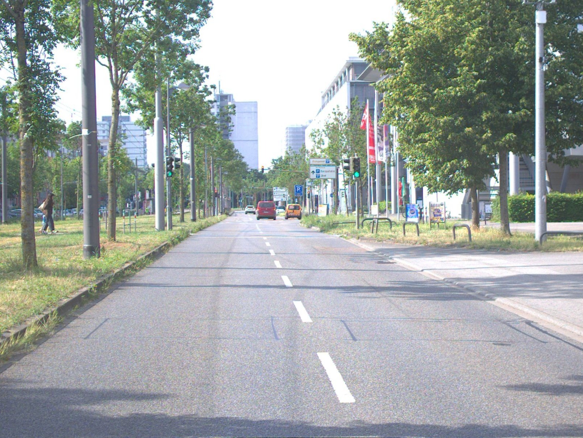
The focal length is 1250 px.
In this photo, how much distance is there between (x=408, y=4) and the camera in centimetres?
4166

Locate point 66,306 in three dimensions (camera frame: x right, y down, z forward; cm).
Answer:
(-276, 107, 1539)

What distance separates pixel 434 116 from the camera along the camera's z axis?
125 feet

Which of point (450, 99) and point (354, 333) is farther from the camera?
point (450, 99)

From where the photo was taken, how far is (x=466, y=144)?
39021 millimetres

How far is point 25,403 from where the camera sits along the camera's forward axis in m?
9.16

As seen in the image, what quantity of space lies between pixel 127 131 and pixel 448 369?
2359cm

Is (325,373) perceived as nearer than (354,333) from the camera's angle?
Yes

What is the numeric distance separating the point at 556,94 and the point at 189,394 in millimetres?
29948

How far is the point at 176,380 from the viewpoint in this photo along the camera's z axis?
10.5m

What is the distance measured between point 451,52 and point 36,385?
102 ft

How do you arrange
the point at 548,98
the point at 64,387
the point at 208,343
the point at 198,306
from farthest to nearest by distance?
the point at 548,98
the point at 198,306
the point at 208,343
the point at 64,387

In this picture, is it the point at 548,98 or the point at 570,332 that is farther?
the point at 548,98

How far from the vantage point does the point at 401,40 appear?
1529 inches

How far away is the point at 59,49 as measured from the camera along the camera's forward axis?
2113 centimetres

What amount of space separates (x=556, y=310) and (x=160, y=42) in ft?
66.1

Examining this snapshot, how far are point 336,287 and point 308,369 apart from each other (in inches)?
388

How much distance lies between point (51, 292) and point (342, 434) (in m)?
9.50

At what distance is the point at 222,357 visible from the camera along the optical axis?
11860 millimetres

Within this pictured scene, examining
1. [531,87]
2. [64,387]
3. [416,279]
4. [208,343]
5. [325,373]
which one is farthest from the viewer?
[531,87]

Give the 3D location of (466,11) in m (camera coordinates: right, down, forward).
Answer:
(5.29, -6.21, 37.56)

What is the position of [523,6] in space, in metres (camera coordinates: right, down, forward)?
(7.65, -6.93, 41.03)

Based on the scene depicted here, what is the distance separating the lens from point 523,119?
3762cm
